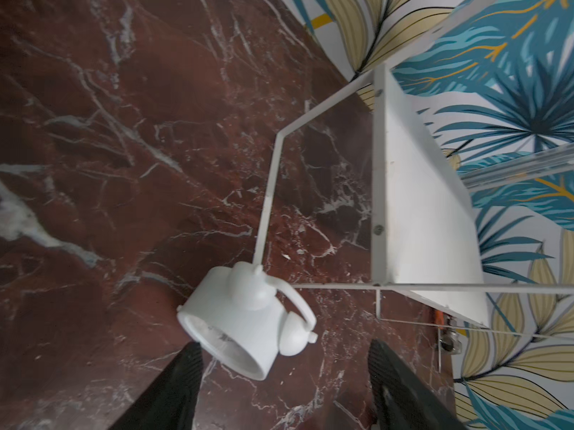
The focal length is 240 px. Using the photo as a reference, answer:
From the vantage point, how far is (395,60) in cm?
23.4

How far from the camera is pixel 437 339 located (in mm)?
612

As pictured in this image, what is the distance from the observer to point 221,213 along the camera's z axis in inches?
10.58

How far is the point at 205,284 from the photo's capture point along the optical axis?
0.193 m

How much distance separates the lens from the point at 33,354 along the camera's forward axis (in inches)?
6.18

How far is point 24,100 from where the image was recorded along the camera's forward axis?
0.575 ft

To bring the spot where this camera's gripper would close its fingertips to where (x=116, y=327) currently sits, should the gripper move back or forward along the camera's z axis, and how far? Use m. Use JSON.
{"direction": "forward", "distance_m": 0.093}

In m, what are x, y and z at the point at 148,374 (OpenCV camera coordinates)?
(-0.114, 0.123, 0.197)

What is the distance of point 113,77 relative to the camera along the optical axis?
219mm

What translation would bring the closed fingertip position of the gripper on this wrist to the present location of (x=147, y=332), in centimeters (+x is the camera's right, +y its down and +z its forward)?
(-11.6, 4.2, 10.6)

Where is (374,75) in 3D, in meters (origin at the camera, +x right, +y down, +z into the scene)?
(0.087, -0.130, 0.239)

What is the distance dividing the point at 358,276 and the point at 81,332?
14.82 inches

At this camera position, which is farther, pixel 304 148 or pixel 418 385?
pixel 304 148

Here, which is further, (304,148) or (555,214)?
(555,214)

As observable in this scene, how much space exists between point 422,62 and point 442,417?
2.093 ft

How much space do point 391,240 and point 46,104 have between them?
0.279 metres

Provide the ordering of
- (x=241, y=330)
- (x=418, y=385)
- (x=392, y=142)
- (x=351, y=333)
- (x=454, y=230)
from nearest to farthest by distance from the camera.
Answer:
(x=418, y=385) < (x=241, y=330) < (x=392, y=142) < (x=454, y=230) < (x=351, y=333)

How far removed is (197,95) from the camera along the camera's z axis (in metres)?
0.275

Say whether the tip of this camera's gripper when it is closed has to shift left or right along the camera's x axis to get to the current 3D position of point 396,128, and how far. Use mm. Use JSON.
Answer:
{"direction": "right", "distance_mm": 102}

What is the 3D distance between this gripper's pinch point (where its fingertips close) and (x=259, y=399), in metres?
0.215

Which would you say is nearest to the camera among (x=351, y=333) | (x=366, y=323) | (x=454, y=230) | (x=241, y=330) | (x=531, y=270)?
(x=241, y=330)

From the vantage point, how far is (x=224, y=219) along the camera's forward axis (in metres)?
0.269

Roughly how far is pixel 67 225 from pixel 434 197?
34.2 centimetres

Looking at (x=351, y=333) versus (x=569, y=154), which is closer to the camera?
(x=351, y=333)

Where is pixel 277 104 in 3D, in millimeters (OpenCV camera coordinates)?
(-15, -158, 366)

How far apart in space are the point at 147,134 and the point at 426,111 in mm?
662

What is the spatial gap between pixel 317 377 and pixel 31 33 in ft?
1.422
